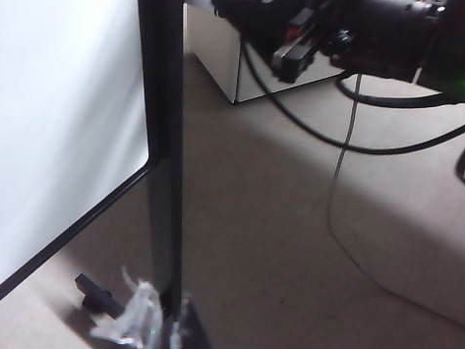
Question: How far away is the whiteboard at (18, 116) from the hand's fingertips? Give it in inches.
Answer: 9 in.

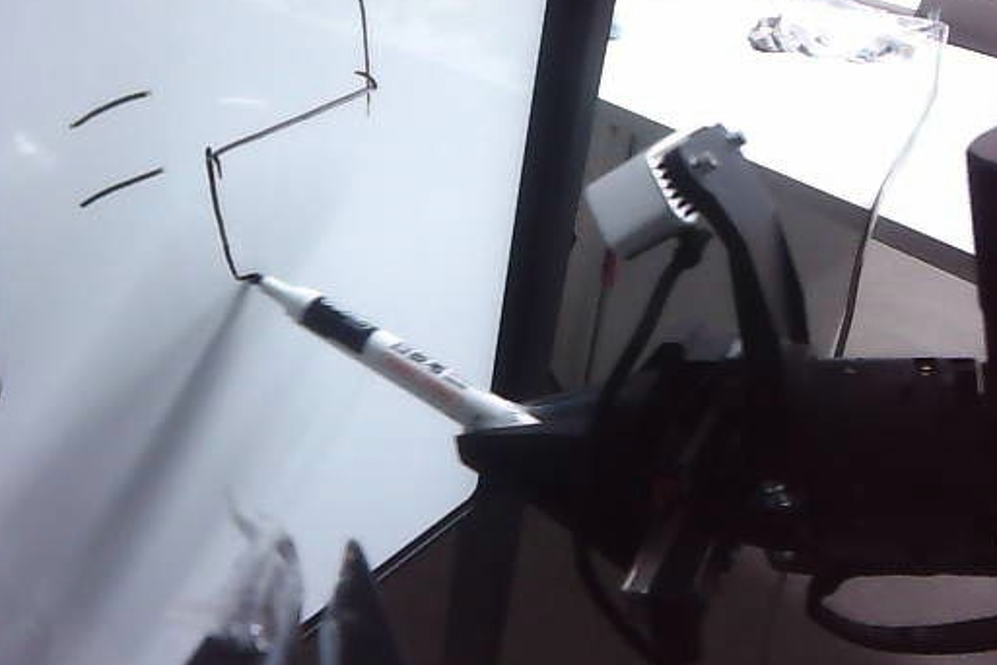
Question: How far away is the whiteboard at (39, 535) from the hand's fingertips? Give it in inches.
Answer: 11 in.

